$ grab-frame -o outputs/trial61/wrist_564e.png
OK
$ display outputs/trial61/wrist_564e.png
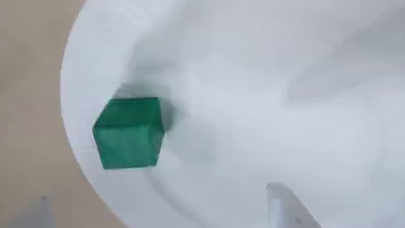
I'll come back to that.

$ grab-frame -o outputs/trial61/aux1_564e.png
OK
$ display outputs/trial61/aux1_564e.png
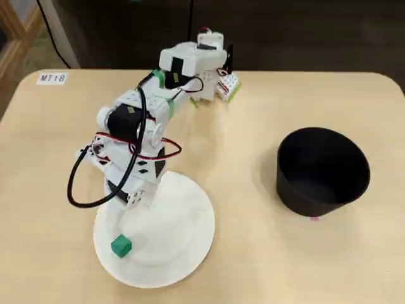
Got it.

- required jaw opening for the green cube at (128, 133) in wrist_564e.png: 28 mm
